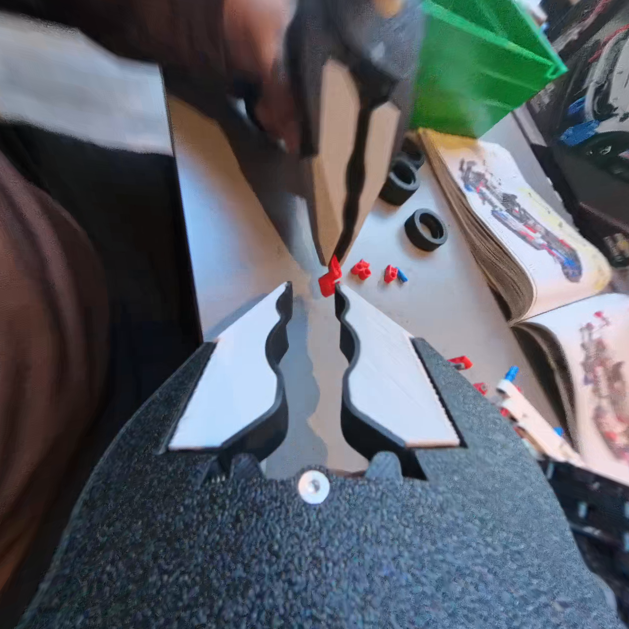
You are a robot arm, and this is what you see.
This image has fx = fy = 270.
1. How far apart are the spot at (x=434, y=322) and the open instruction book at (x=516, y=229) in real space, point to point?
Close to 0.171 m.
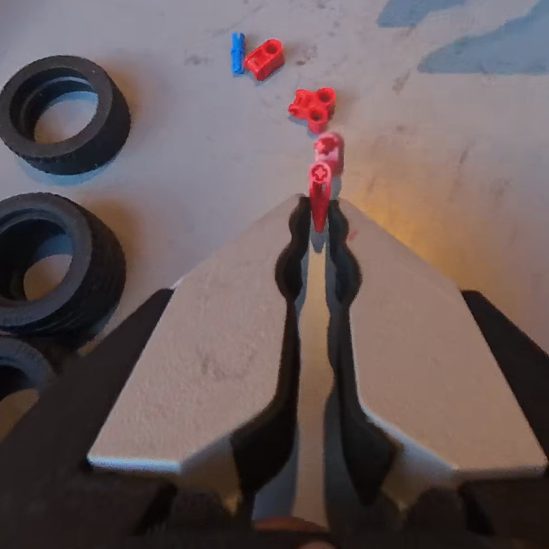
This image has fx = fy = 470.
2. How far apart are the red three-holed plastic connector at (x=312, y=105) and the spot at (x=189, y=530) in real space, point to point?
Close to 0.142 m.
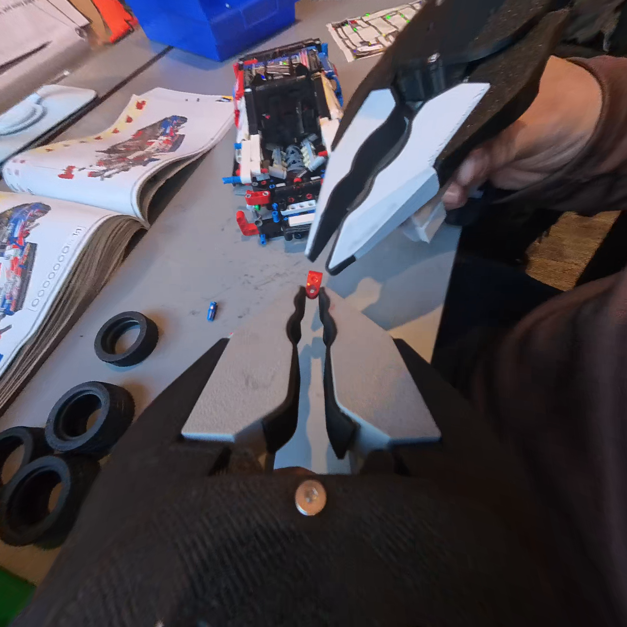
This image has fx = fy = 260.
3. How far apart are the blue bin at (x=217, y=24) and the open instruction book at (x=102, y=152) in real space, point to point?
Close to 0.296 m.
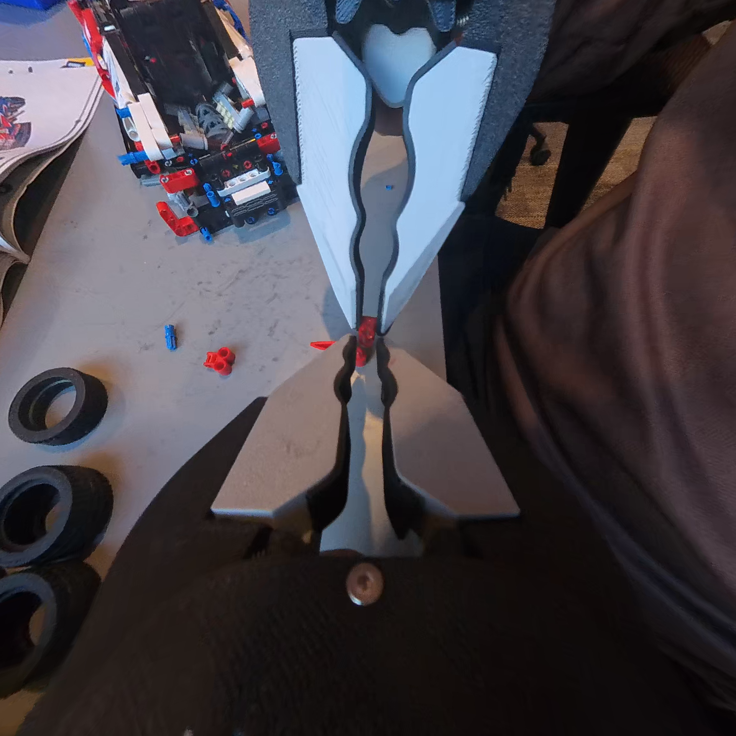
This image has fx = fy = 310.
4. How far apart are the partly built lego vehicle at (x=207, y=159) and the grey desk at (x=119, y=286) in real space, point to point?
Close to 0.104 m.
